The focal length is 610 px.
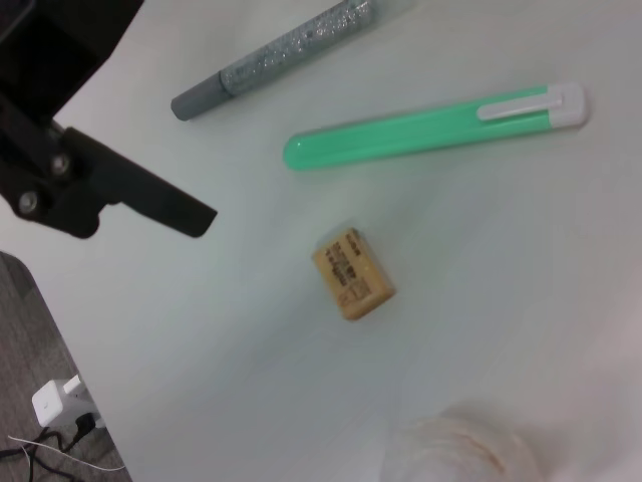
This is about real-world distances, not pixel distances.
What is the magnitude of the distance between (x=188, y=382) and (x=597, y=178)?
0.20 metres

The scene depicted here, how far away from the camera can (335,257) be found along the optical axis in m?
0.25

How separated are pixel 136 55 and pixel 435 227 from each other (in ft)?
0.67

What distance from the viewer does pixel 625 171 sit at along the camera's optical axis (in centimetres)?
21.4

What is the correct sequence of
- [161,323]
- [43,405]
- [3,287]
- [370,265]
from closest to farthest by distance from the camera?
1. [370,265]
2. [161,323]
3. [43,405]
4. [3,287]

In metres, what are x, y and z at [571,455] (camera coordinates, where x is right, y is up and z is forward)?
(0.082, -0.072, 0.207)

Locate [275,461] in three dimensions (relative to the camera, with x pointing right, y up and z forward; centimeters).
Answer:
(-2.2, -9.2, 25.9)

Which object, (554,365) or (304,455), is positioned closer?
(554,365)

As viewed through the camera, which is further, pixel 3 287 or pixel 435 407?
pixel 3 287

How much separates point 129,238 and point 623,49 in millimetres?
242

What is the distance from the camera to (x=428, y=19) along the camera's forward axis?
10.21 inches

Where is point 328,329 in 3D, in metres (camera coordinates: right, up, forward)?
(0.000, -0.037, 0.257)

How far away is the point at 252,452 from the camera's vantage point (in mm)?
264

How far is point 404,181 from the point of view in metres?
0.25

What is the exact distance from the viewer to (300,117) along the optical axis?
0.924 feet

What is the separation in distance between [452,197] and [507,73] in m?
0.05

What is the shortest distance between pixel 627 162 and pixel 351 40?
129 mm

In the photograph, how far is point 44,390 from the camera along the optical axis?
1.25 meters

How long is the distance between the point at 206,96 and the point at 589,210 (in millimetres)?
183

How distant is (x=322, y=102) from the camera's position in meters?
0.28

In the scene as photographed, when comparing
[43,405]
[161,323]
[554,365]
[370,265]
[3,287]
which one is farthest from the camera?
[3,287]

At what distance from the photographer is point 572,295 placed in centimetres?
21.5
